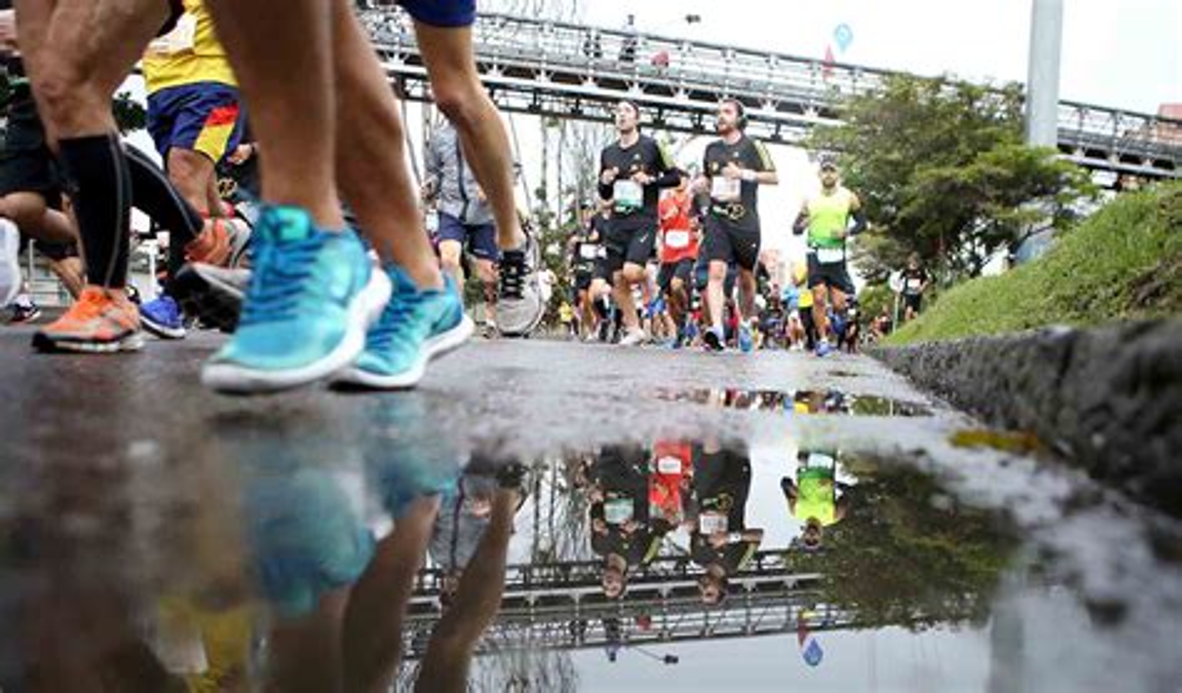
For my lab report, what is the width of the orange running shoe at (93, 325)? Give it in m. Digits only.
0.11
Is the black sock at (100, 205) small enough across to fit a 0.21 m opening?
yes
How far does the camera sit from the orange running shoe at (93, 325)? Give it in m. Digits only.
2.87
